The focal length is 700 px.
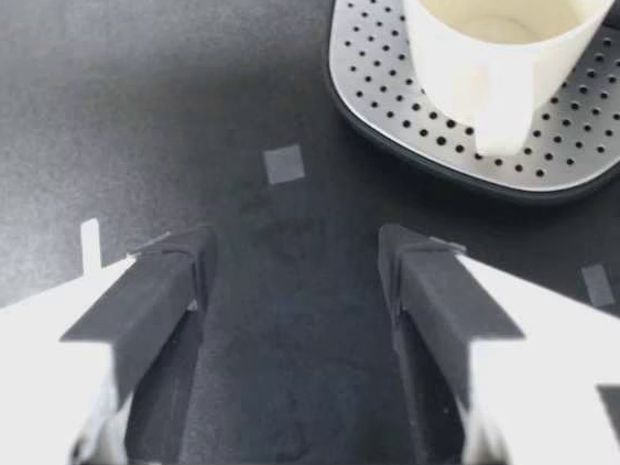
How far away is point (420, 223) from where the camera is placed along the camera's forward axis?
1.159 feet

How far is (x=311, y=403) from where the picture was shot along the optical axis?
333 millimetres

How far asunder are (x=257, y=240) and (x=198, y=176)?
49 mm

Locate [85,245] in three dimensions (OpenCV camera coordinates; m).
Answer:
(-0.119, 0.007, 0.370)

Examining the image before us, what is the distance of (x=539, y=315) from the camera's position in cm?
7.6

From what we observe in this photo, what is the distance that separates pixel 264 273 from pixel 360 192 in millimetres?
64

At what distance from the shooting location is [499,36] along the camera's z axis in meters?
0.338

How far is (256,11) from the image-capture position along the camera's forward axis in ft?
1.311

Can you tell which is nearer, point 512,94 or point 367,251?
point 512,94

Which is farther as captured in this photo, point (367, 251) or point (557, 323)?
point (367, 251)

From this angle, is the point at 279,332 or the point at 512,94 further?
the point at 279,332

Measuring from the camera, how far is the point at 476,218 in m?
0.351

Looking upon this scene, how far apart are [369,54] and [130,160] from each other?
0.141m

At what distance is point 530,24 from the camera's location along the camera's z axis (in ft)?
1.086

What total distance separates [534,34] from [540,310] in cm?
28.5

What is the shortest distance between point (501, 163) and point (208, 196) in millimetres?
149

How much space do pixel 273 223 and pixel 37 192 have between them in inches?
5.27

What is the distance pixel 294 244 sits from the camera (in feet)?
1.175

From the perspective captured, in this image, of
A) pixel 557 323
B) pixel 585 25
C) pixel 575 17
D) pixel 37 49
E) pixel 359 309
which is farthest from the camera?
pixel 37 49

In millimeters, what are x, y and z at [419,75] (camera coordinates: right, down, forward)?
(49, -71, 320)

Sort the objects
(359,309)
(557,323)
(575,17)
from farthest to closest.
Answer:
(359,309), (575,17), (557,323)

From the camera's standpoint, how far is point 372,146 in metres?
0.368

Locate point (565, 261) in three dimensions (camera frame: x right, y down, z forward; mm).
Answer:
(122, 14, 339)
